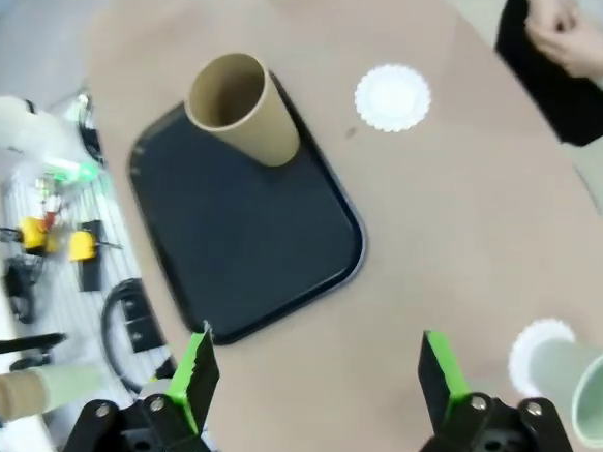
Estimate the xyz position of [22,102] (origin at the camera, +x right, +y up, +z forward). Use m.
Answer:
(-0.561, 0.251, 0.575)

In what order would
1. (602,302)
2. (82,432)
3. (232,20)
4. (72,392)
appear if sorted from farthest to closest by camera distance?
(72,392)
(232,20)
(602,302)
(82,432)

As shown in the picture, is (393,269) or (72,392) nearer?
(393,269)

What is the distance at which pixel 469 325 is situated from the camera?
39.7 centimetres

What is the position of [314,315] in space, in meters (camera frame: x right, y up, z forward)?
(0.016, -0.108, 0.443)

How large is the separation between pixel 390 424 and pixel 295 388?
12.7 centimetres

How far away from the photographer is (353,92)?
18.53 inches

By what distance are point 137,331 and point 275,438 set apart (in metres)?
0.36

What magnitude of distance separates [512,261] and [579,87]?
368 millimetres

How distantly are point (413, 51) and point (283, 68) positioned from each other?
0.18 metres

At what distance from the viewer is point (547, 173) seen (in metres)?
0.40

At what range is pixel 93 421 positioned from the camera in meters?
0.08

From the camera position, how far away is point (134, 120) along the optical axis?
0.56 metres

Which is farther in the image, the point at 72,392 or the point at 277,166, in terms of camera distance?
the point at 72,392

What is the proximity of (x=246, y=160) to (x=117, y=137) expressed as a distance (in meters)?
0.25

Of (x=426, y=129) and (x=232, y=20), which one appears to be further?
(x=232, y=20)

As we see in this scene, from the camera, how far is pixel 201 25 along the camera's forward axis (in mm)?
555

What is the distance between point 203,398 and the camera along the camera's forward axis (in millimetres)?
118

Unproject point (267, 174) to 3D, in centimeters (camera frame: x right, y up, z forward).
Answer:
(-4.4, 6.7, 48.2)

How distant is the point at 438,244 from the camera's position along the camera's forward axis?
0.42 metres

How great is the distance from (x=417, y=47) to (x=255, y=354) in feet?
1.51

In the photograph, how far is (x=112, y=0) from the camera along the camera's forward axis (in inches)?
25.20

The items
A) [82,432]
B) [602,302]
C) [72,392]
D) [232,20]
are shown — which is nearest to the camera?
[82,432]
